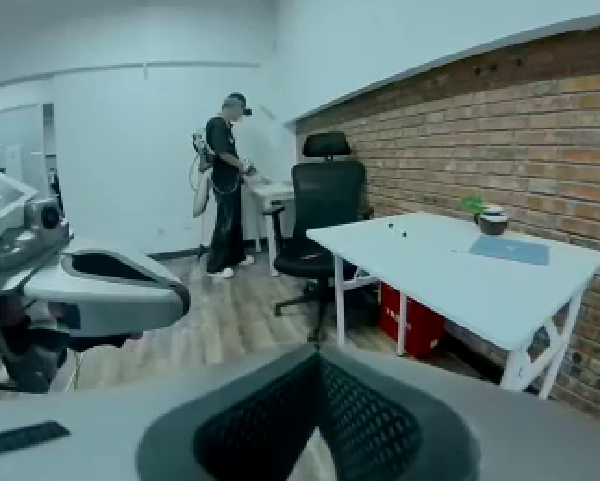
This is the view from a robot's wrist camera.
Input: What's the difference between how far the surface at (x=308, y=221) is and how far the surface at (x=378, y=124) is from the camera? No need to be exact. Tell me briefly.
Output: 32 centimetres farther.
Input: Find the depth of the surface at (x=419, y=313). No need to be exact. Answer in a sentence.
Output: It's about 128 centimetres away.
Input: Find the distance between the surface at (x=82, y=215) and the surface at (x=419, y=313). No need to be exact. Tell me briefly.
Output: Looks like 318 centimetres.
Input: Estimate how far from the lens the surface at (x=82, y=215) is. No need to be exact. Tell me briefly.
Output: Roughly 255 centimetres.
